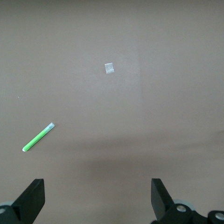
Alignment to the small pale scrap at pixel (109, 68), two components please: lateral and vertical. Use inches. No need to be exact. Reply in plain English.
The planar move that aligns the end effector with the small pale scrap at pixel (109, 68) is 0in to the right and 7in up.
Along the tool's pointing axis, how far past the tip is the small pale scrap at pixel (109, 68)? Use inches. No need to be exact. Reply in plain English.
Measured along the approach axis, the fingertips are short of the small pale scrap at pixel (109, 68) by 16in.
